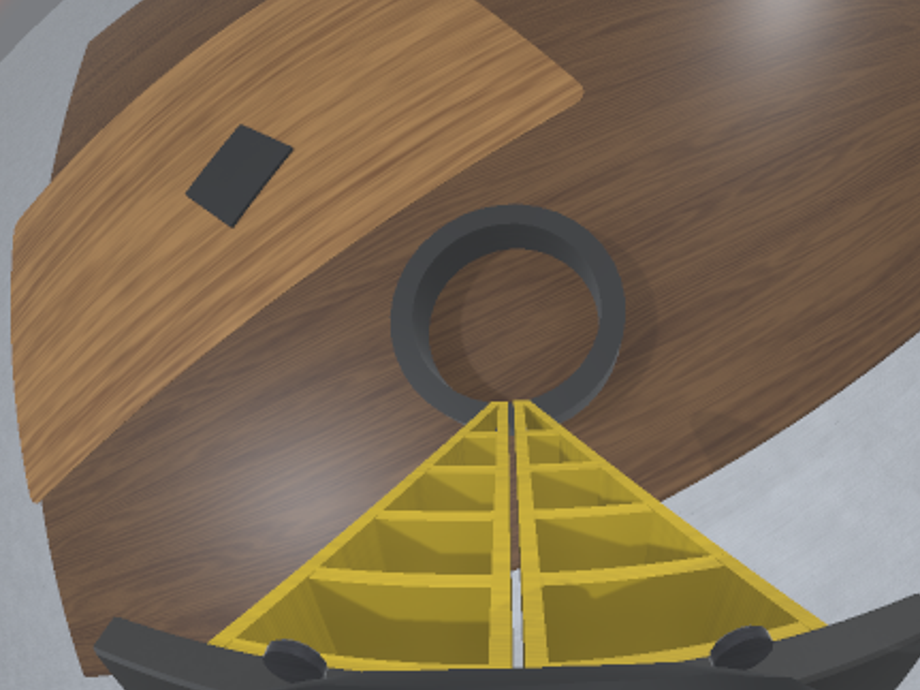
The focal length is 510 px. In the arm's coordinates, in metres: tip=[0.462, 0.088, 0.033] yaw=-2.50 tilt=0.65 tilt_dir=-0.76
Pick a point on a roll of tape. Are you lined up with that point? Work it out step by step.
Roll of tape: pixel (477, 244)
Going straight down, the gripper lands at: (542, 445)
Offset right in the picture ≈ -0.024 m
Offset up in the picture ≈ 0.088 m
Picture right, in the arm's axes = (cos(yaw), sin(yaw)) = (cos(-2.50), sin(-2.50)) = (-0.801, -0.598)
Picture up, in the arm's axes = (-sin(yaw), cos(yaw)) = (0.598, -0.801)
Move = offset right · picture right + offset up · picture up = -0.024 · (-0.801, -0.598) + 0.088 · (0.598, -0.801) = (0.072, -0.056) m
Goal = tip + move = (0.462, 0.088) + (0.072, -0.056) = (0.534, 0.032) m
Length of the move = √(0.072² + (-0.056)²) = 0.091 m
Lined up (within 0.02 m)? 0.091 ≥ 0.02, so no
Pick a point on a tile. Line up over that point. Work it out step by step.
Tile: pixel (238, 174)
Going straight down, the gripper lands at: (542, 445)
Offset right in the picture ≈ -0.180 m
Offset up in the picture ≈ 0.164 m
Picture right, in the arm's axes = (cos(yaw), sin(yaw)) = (cos(-2.50), sin(-2.50)) = (-0.801, -0.598)
Picture up, in the arm's axes = (-sin(yaw), cos(yaw)) = (0.598, -0.801)
Move = offset right · picture right + offset up · picture up = -0.180 · (-0.801, -0.598) + 0.164 · (0.598, -0.801) = (0.242, -0.024) m
Goal = tip + move = (0.462, 0.088) + (0.242, -0.024) = (0.704, 0.064) m
Length of the move = √(0.242² + (-0.024)²) = 0.243 m
Lined up to begin with (within 0.02 m)? 0.243 ≥ 0.02, so no
